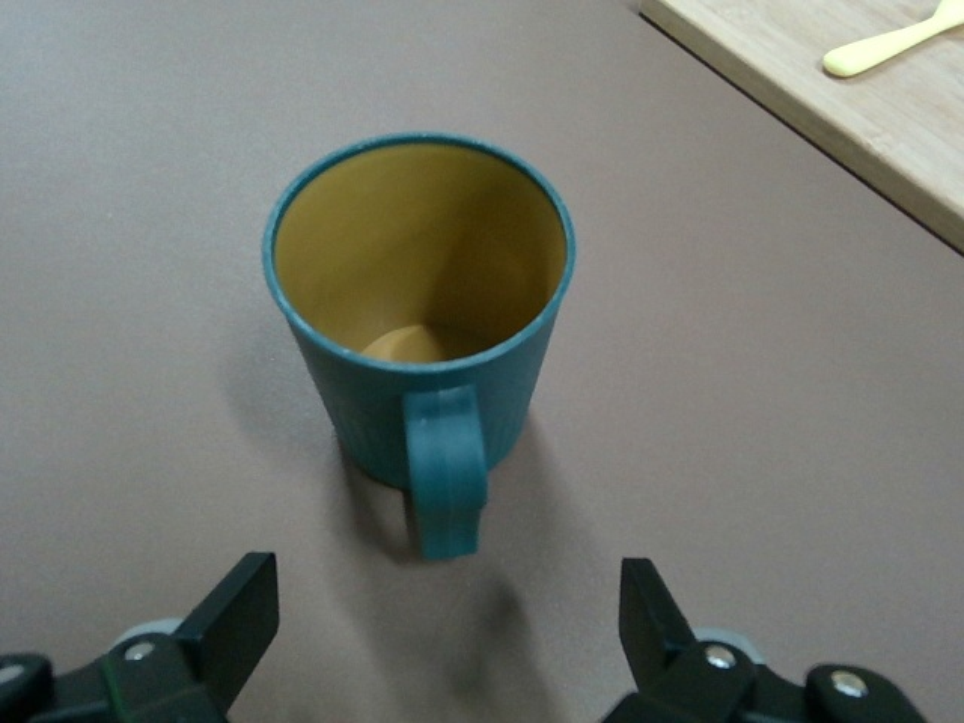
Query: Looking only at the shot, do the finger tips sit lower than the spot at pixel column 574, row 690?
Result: no
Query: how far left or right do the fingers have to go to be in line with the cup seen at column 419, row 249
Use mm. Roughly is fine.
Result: left 14 mm
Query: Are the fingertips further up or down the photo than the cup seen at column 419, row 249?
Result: down
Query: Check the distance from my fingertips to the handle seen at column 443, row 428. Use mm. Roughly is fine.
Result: 56 mm
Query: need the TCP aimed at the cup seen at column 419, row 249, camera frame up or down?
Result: up
